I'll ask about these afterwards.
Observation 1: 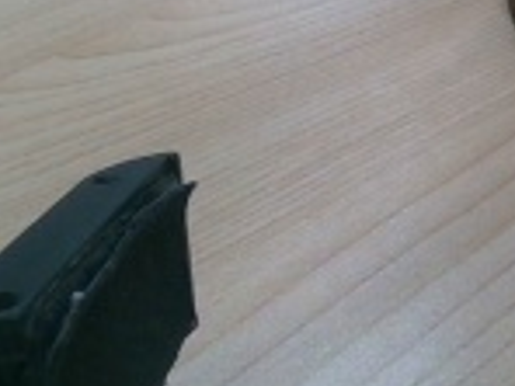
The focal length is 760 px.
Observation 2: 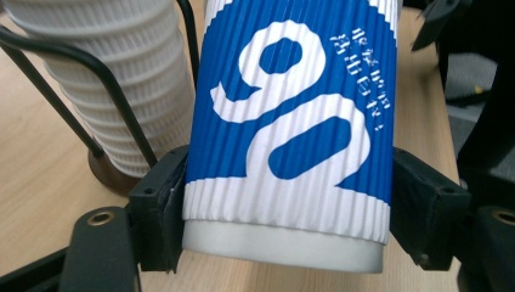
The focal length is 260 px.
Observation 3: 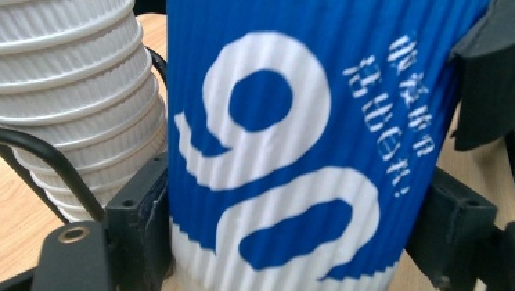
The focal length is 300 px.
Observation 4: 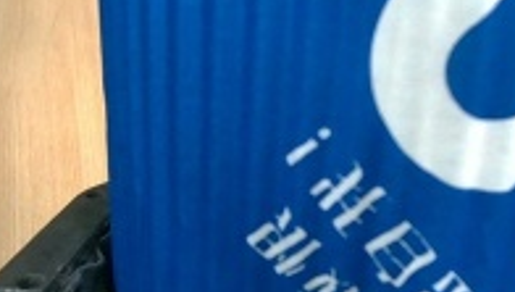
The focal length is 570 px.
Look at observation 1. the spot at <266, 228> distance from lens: 20 centimetres
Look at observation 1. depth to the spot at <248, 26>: 24 centimetres
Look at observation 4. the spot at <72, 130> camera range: 27 centimetres
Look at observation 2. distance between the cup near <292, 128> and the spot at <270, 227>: 2 centimetres
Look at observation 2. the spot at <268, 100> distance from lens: 6 centimetres
